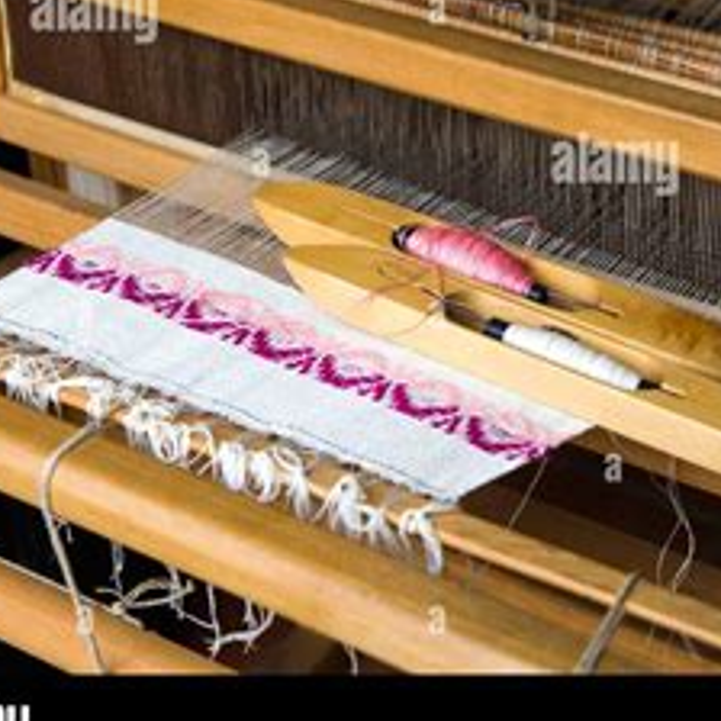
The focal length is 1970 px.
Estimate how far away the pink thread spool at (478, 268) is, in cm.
147.1
